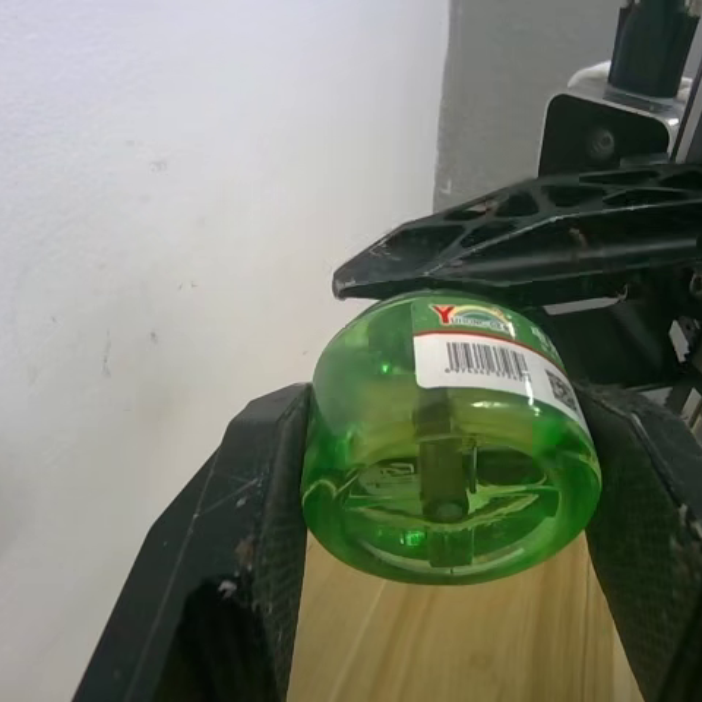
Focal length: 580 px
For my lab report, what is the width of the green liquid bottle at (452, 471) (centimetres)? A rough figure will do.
It measures about 4cm.
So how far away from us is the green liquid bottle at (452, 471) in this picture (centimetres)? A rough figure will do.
8cm.
